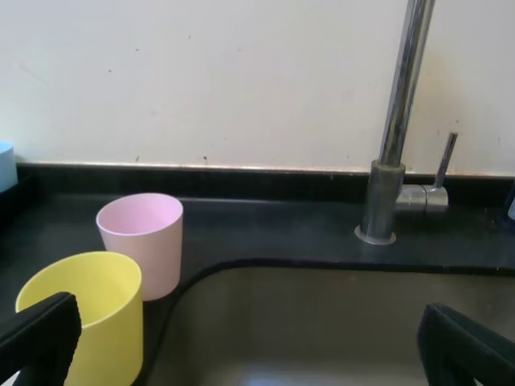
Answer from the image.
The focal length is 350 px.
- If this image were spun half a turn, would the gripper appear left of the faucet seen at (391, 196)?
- No
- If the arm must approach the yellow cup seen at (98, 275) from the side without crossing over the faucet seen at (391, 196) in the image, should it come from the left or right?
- Left
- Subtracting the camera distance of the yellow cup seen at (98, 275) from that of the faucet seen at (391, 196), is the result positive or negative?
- Positive
